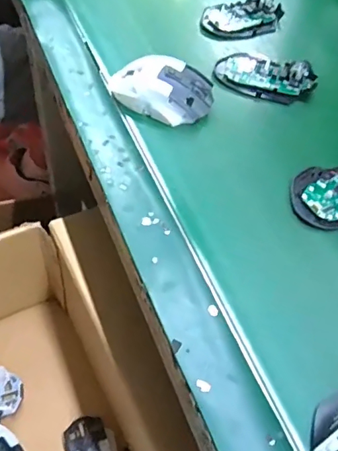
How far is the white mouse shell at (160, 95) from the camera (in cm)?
51.0
